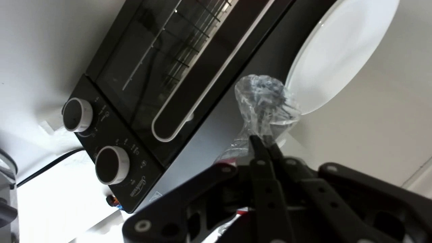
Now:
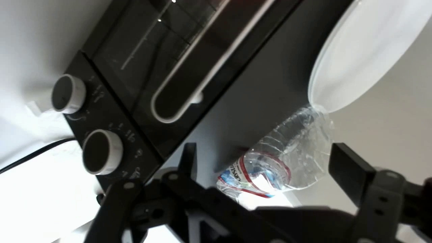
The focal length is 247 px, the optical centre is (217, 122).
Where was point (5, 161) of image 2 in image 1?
[24, 174]
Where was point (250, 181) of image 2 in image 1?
hidden
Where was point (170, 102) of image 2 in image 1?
[167, 125]
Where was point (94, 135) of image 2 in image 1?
[104, 151]
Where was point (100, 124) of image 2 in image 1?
[108, 139]
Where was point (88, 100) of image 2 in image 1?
[95, 119]
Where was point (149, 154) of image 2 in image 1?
[152, 164]
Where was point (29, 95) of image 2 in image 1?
[41, 115]
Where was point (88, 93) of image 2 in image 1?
[94, 113]
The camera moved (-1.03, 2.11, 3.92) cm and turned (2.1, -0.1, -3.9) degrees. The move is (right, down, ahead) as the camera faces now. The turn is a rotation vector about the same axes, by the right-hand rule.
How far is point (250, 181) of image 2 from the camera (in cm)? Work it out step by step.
In image 1: hidden, so can't triangulate
Estimated depth ≈ 26.8 cm
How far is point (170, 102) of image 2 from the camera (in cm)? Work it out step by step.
In image 1: (167, 125)
Lens distortion: small
With the camera's turn undone = (167, 125) rotated by (-2.1, 0.1, 3.9) degrees = (167, 131)
Disparity in y = 131 - 102 = 29 px
Pixels from centre = 131 - 122 = 9 px
Depth = (focal length * move down - pixels from centre * move ahead) / disparity = (247 * 2.11 - 9 * 3.92) / 29 = (521.17 - 35.28) / 29 = 485.89 / 29 = 16.8 cm
